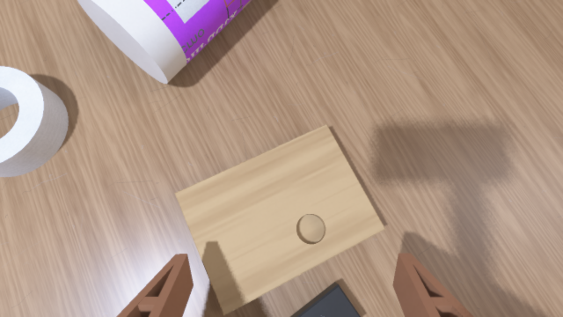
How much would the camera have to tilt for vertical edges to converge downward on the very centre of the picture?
15°
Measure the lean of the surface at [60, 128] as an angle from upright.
0°
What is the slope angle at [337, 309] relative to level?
0°
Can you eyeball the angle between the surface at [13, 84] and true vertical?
90°
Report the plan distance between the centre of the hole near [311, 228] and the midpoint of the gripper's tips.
0.02 m
